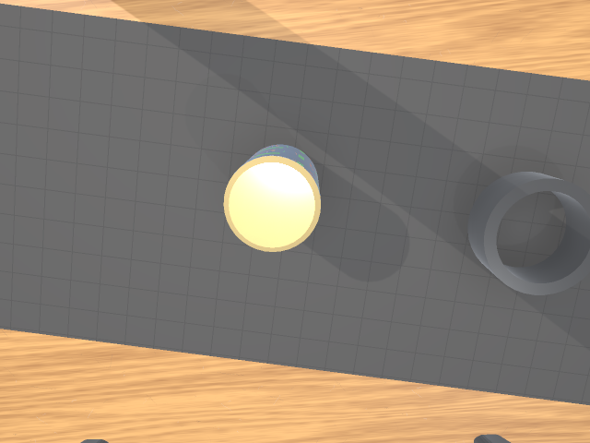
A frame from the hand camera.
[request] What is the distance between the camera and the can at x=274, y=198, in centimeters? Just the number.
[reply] 38.8
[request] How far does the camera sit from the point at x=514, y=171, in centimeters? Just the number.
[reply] 50.1
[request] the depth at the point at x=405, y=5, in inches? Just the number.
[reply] 18.8
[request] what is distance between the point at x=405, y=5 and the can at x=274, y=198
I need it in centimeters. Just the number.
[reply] 21.4
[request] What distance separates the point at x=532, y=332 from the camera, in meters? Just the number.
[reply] 0.530
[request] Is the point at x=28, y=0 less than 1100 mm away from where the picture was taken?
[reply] yep
